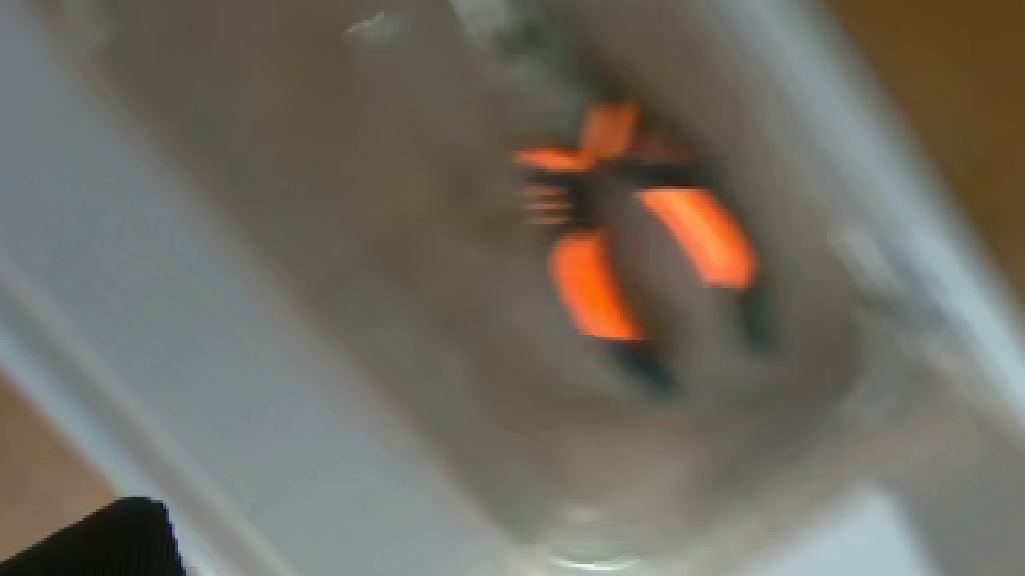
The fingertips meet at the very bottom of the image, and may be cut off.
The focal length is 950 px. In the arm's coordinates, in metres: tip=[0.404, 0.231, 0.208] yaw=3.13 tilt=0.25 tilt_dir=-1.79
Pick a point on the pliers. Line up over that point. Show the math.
Pliers: pixel (604, 144)
Where the gripper would land: (601, 185)
Error right in the picture ≈ 0.002 m
Error up in the picture ≈ 0.013 m
Picture right, in the arm's axes = (cos(yaw), sin(yaw)) = (cos(3.13), sin(3.13)) = (-1.000, 0.012)
Picture up, in the arm's axes = (-sin(yaw), cos(yaw)) = (-0.012, -1.000)
Move = error right × picture right + error up × picture up = 0.002 × (-1.000, 0.012) + 0.013 × (-0.012, -1.000) = (-0.002, -0.013) m
New position = tip + move = (0.404, 0.231) + (-0.002, -0.013) = (0.402, 0.218) m
Distance to move = √((-0.002)² + (-0.013)²) = 0.013 m
Lined up already (within 0.02 m)? 0.013 < 0.02, so yes
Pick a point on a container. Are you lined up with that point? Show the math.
Container: pixel (94, 30)
Where the gripper would land: (601, 185)
Error right in the picture ≈ -0.161 m
Error up in the picture ≈ 0.049 m
Picture right, in the arm's axes = (cos(yaw), sin(yaw)) = (cos(3.13), sin(3.13)) = (-1.000, 0.012)
Picture up, in the arm's axes = (-sin(yaw), cos(yaw)) = (-0.012, -1.000)
Move = error right × picture right + error up × picture up = -0.161 × (-1.000, 0.012) + 0.049 × (-0.012, -1.000) = (0.160, -0.051) m
New position = tip + move = (0.404, 0.231) + (0.160, -0.051) = (0.564, 0.180) m
Distance to move = √(0.160² + (-0.051)²) = 0.168 m
Lined up (within 0.02 m)? 0.168 ≥ 0.02, so no
